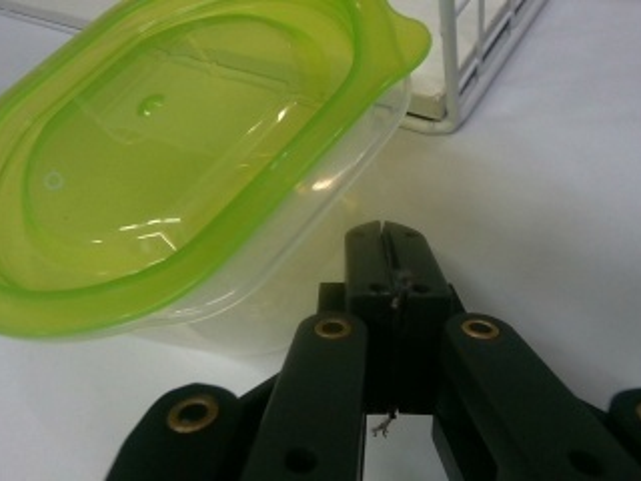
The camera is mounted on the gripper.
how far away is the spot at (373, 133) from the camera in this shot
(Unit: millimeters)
~143 mm

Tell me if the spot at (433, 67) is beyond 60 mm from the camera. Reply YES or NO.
YES

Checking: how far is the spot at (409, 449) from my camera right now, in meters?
~0.083 m

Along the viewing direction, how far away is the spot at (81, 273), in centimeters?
~15.3 cm

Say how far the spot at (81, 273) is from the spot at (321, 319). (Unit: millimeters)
~113 mm

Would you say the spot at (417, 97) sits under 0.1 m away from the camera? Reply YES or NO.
NO

